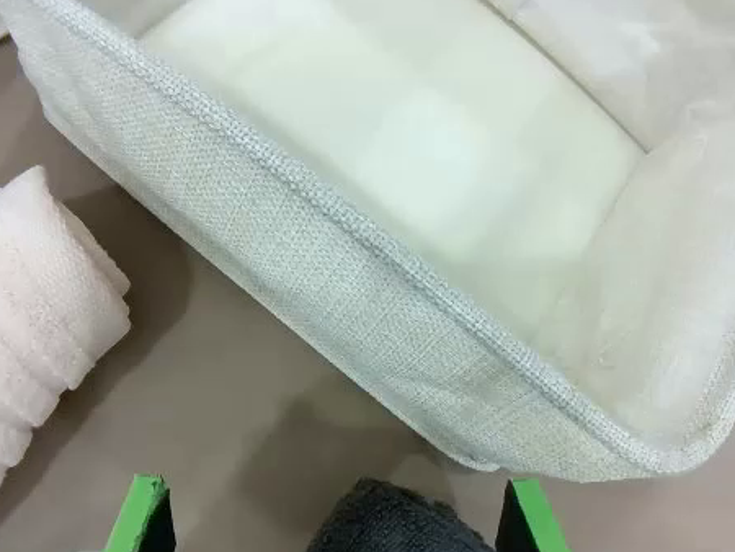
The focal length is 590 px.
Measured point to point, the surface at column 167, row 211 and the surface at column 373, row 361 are 10cm apart.
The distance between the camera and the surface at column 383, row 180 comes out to 26cm.
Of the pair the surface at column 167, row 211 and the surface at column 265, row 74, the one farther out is the surface at column 265, row 74.
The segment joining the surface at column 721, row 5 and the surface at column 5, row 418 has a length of 33cm.
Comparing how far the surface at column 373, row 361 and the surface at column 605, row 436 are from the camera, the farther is the surface at column 373, row 361.
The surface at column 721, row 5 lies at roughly 21cm from the camera.
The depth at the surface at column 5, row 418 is 17cm.
